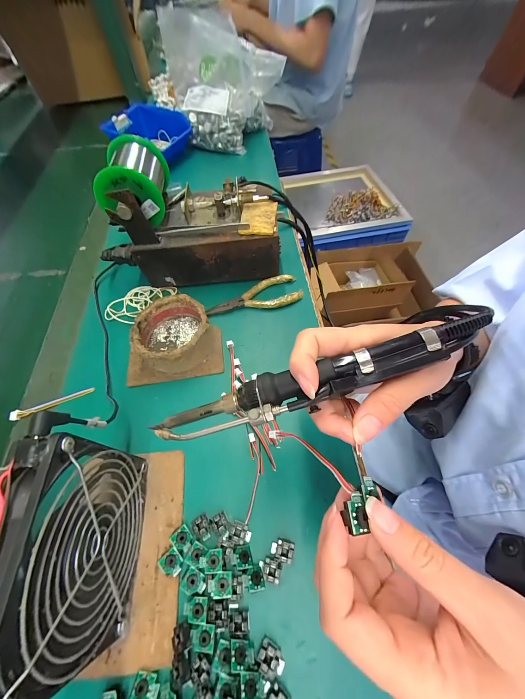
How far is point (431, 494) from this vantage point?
0.304 metres

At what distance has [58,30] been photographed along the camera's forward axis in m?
0.620

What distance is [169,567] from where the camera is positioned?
204mm

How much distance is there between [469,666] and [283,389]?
0.421 ft

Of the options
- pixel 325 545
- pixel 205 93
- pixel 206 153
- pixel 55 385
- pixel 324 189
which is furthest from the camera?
pixel 324 189

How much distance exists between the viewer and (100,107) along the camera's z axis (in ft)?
2.390

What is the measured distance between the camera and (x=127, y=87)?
0.715 m

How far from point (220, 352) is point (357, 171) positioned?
1.336m

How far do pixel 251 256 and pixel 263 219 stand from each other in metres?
0.044

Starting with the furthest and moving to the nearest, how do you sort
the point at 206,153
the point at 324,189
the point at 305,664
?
the point at 324,189
the point at 206,153
the point at 305,664

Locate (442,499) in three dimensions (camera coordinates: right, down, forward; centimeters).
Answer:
(20.4, 16.9, 29.5)

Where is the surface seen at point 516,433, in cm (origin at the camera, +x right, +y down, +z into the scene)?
(18.7, 6.2, 19.3)

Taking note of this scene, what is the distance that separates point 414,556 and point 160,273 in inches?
14.09

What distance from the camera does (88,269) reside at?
0.390 meters

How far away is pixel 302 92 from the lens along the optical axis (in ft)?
3.034

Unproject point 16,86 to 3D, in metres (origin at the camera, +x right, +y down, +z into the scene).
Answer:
(-0.765, -0.821, 0.815)

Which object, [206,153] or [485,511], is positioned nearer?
[485,511]

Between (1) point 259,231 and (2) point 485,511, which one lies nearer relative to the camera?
(2) point 485,511

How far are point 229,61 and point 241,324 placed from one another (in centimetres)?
56.9

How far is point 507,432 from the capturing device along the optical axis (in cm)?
19.8

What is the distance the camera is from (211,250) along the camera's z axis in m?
0.317

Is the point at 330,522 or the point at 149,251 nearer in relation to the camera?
the point at 330,522

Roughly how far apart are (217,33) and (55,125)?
0.605 m
